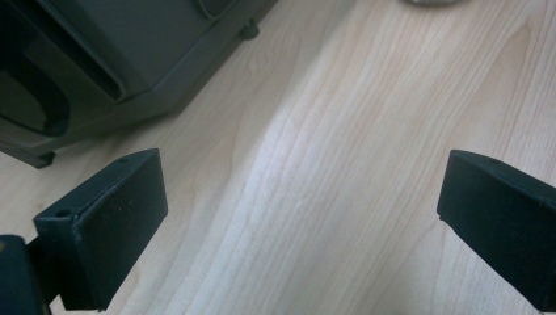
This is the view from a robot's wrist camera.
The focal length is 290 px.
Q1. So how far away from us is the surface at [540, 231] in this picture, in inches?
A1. Around 2.5 inches

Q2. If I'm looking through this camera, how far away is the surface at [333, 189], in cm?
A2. Around 16.3 centimetres

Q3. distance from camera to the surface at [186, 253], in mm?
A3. Around 163 millimetres

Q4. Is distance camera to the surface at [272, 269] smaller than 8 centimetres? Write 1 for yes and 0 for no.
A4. 0

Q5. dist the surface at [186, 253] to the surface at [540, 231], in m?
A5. Around 0.154 metres

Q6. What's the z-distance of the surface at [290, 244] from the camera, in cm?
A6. Around 15.3 centimetres

